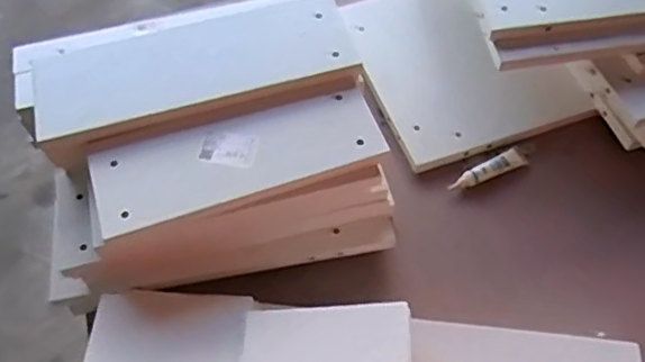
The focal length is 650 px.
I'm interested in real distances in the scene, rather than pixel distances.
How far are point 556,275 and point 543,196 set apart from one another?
10.3cm

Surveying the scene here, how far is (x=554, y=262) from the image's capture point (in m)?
0.80

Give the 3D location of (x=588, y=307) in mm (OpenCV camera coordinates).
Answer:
(319, 152, 775)

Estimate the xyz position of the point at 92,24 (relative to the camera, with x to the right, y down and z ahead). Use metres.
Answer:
(-0.782, -0.533, 2.198)

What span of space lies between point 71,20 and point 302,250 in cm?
180.2

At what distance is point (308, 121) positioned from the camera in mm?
696

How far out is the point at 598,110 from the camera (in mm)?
861

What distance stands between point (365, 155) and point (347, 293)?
0.619 feet

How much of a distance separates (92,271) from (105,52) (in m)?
0.24

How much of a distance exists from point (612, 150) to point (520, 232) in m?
0.17

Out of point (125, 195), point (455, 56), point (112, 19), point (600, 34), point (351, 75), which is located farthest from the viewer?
point (112, 19)

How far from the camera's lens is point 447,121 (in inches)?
37.10

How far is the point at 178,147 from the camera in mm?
676

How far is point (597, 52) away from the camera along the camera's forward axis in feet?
2.60

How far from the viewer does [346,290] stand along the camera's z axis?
0.77 metres

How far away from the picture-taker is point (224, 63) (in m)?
0.74

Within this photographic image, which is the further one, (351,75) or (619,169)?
(619,169)

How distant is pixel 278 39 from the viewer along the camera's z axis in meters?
0.73

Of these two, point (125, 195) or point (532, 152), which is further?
point (532, 152)

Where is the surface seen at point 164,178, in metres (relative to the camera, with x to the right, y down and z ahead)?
(-0.161, -0.003, 0.660)

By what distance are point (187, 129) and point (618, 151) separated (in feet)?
1.80

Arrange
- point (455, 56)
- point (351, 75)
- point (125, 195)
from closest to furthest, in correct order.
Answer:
point (125, 195), point (351, 75), point (455, 56)

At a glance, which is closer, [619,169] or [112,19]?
[619,169]
